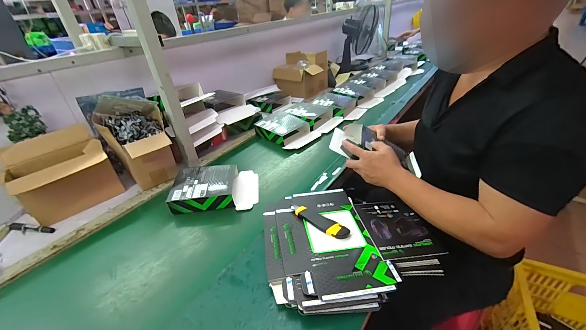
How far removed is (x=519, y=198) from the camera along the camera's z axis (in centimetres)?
49.9

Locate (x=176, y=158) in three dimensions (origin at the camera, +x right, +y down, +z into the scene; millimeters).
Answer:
(-425, -25, 945)

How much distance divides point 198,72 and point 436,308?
6.735ft

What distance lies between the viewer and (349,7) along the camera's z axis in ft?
7.908

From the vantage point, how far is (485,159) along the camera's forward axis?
1.756 feet

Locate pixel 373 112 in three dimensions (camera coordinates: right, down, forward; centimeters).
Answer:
(40.1, -25.9, 129.0)

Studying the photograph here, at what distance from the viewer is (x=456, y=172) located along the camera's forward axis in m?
0.606

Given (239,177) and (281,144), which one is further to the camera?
(281,144)

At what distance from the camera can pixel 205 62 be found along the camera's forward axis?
2.020m

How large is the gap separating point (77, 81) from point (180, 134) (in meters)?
0.376

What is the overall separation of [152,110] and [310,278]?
81.9 cm

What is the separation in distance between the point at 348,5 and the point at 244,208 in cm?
239.3

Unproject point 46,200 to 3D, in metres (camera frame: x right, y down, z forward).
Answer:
(-0.697, 0.101, 0.734)

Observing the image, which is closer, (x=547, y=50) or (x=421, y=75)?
(x=547, y=50)

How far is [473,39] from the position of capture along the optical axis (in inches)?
23.42

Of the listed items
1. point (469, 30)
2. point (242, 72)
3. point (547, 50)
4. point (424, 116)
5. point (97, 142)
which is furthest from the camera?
point (242, 72)

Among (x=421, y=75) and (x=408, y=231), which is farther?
(x=421, y=75)

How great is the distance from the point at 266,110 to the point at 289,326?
1081mm

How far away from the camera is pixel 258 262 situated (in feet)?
1.947

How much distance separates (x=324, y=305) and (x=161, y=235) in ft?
1.576

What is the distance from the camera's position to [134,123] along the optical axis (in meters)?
0.844

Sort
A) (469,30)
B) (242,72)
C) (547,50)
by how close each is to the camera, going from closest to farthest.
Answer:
(547,50)
(469,30)
(242,72)

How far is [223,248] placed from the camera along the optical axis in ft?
2.093
